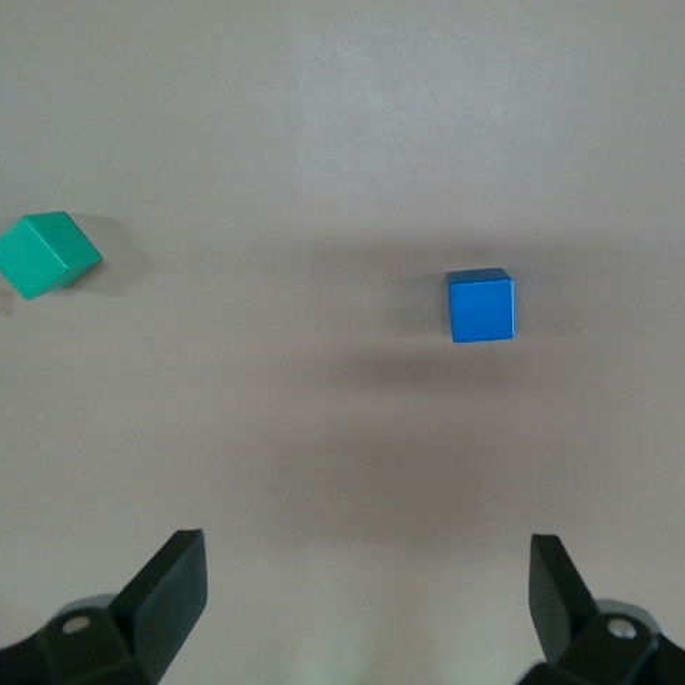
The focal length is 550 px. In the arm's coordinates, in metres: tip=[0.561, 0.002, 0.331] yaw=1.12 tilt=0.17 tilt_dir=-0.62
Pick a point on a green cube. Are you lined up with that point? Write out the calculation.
Green cube: at (42, 253)
Where the gripper would land: (402, 306)
Gap right in the picture ≈ -0.280 m
Gap up in the picture ≈ 0.057 m
Picture right, in the arm's axes = (cos(yaw), sin(yaw)) = (cos(1.12), sin(1.12)) = (0.436, 0.900)
Picture up, in the arm's axes = (-sin(yaw), cos(yaw)) = (-0.900, 0.436)
Move = gap right × picture right + gap up × picture up = -0.280 × (0.436, 0.900) + 0.057 × (-0.900, 0.436) = (-0.173, -0.227) m
Goal = tip + move = (0.561, 0.002) + (-0.173, -0.227) = (0.388, -0.225) m
Distance to move = √((-0.173)² + (-0.227)²) = 0.285 m
Lined up (within 0.02 m)? 0.285 ≥ 0.02, so no
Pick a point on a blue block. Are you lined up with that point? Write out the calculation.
Blue block: at (483, 307)
Where the gripper would land: (402, 306)
Gap right in the picture ≈ 0.064 m
Gap up in the picture ≈ 0.009 m
Picture right, in the arm's axes = (cos(yaw), sin(yaw)) = (cos(1.12), sin(1.12)) = (0.436, 0.900)
Picture up, in the arm's axes = (-sin(yaw), cos(yaw)) = (-0.900, 0.436)
Move = gap right × picture right + gap up × picture up = 0.064 × (0.436, 0.900) + 0.009 × (-0.900, 0.436) = (0.020, 0.062) m
Goal = tip + move = (0.561, 0.002) + (0.020, 0.062) = (0.581, 0.064) m
Distance to move = √(0.020² + 0.062²) = 0.065 m
Lined up (within 0.02 m)? 0.065 ≥ 0.02, so no
